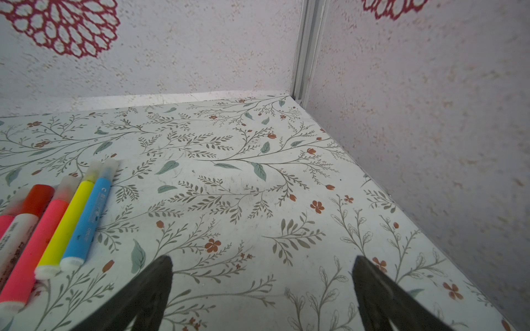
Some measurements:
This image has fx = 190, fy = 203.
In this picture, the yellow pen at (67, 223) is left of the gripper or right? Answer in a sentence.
I'm going with left.

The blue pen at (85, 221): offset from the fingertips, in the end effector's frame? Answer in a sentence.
In gripper coordinates, the offset from the fingertips to the blue pen at (85, 221) is 17.5 centimeters to the left, 4.5 centimeters down and 7.9 centimeters forward.

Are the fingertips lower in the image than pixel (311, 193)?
Yep.

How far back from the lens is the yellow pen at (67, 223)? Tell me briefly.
18.0 centimeters or so.

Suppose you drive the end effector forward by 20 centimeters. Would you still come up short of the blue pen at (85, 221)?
Nope.

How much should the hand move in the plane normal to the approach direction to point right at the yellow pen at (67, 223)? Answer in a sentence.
Shift 19.0 centimeters to the left and 4.5 centimeters down.

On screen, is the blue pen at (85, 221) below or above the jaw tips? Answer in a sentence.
The blue pen at (85, 221) appears above the jaw tips in the picture.

